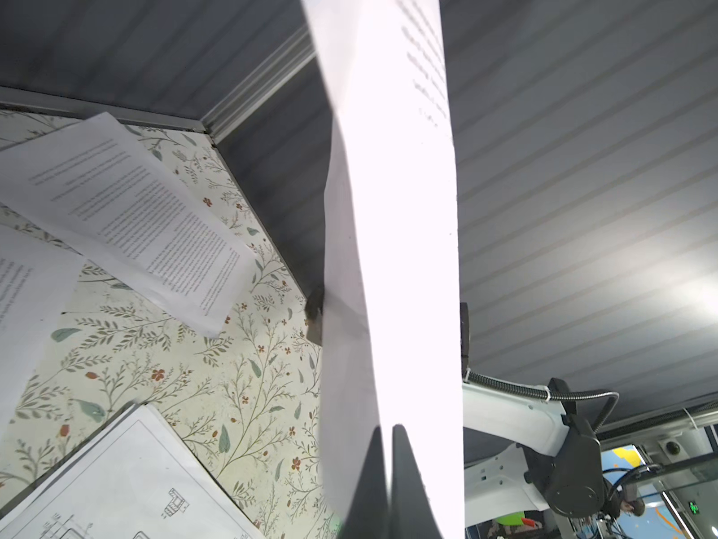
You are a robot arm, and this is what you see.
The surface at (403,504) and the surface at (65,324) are 42.5 centimetres apart.
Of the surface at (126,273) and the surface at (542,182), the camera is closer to the surface at (126,273).
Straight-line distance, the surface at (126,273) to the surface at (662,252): 88.4 centimetres.
